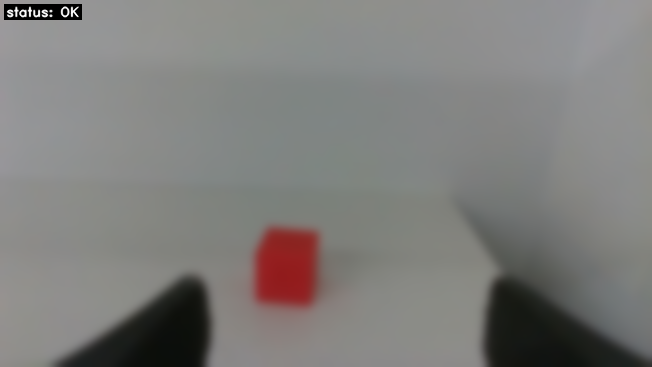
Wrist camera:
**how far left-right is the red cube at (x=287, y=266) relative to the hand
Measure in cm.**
left 4.2

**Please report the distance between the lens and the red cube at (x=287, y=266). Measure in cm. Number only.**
40.5

